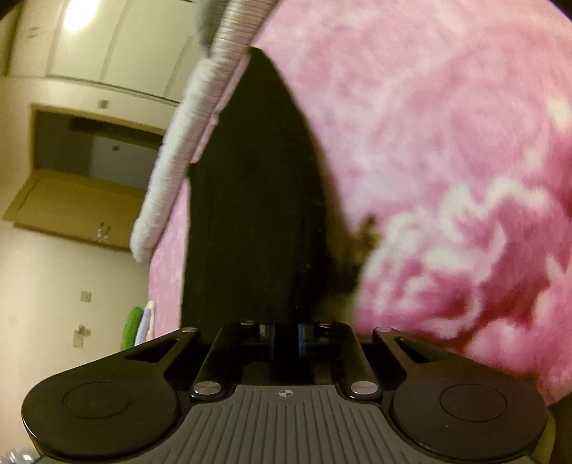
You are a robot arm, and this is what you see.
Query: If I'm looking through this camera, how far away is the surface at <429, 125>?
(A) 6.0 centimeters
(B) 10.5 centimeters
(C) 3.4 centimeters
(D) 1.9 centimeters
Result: B
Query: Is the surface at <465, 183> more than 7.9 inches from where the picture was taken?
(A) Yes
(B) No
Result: B
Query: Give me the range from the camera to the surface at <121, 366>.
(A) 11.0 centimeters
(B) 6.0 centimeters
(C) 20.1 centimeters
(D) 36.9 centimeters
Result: B
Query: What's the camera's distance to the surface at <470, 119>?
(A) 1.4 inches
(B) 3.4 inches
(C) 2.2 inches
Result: B
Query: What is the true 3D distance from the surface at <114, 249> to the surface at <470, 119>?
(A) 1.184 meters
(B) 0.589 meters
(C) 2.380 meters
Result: C
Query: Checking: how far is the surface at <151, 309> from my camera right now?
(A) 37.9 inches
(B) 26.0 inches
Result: A
